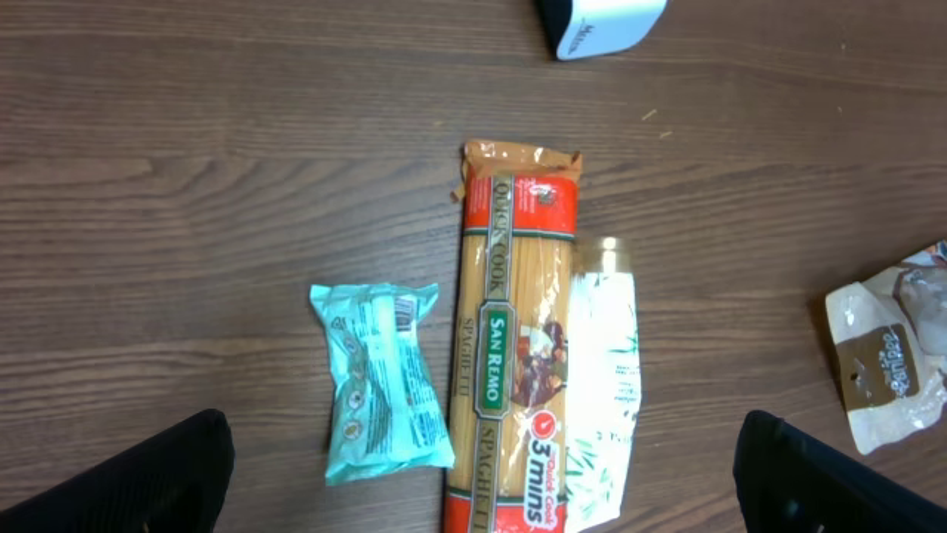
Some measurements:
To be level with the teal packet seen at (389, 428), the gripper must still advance 160 millimeters.
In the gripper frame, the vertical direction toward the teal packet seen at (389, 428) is down.
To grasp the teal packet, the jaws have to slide left.
